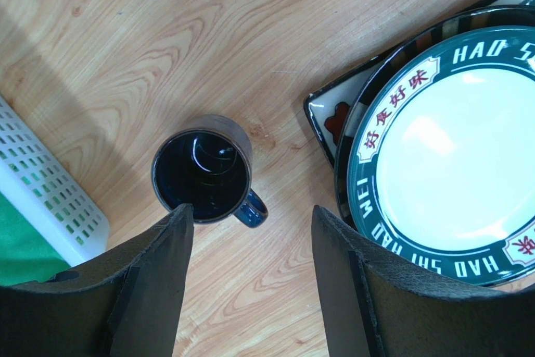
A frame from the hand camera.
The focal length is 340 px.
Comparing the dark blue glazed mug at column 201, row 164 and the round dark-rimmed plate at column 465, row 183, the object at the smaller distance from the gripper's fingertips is the dark blue glazed mug.
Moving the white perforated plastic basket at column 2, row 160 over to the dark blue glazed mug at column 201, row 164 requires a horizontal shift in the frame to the right.
